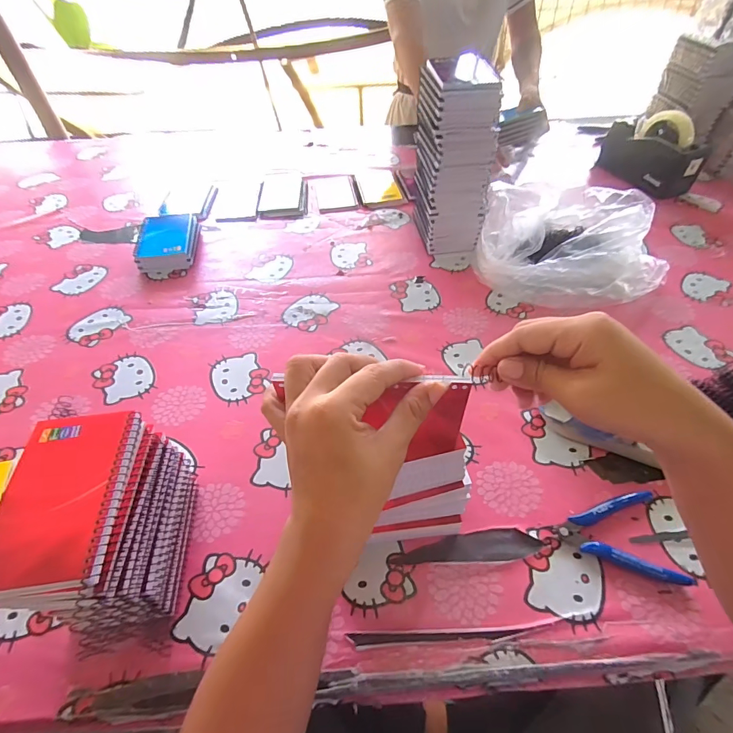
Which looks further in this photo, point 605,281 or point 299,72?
point 299,72

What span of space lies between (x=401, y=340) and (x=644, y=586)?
37.9 centimetres

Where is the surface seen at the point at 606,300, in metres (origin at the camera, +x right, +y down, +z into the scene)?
(0.363, -0.100, 0.611)

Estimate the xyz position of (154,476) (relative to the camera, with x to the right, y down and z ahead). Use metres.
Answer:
(-0.180, 0.093, 0.343)

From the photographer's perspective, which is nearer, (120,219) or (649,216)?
(649,216)

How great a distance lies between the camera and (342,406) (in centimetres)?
22.0

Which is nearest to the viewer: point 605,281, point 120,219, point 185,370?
point 185,370

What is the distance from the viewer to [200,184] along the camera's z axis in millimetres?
904

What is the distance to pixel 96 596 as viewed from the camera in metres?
0.264

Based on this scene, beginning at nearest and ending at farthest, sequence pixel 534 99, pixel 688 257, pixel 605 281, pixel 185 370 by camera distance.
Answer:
pixel 185 370 < pixel 605 281 < pixel 688 257 < pixel 534 99

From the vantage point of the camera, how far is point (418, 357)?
562 millimetres

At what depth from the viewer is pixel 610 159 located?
35.36 inches

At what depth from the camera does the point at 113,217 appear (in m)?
0.829

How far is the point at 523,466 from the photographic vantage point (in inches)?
17.96

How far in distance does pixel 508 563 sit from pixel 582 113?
1807mm

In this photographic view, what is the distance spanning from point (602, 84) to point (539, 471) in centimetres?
171.2

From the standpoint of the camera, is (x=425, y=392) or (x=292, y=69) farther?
(x=292, y=69)

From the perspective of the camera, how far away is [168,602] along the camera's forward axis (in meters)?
0.355

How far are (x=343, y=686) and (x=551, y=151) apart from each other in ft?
4.006

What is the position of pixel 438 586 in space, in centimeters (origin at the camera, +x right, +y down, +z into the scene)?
(6.8, 20.7, 37.9)

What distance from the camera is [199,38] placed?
4.763ft

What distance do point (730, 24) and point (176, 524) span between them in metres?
1.374

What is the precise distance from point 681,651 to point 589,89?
184.8cm
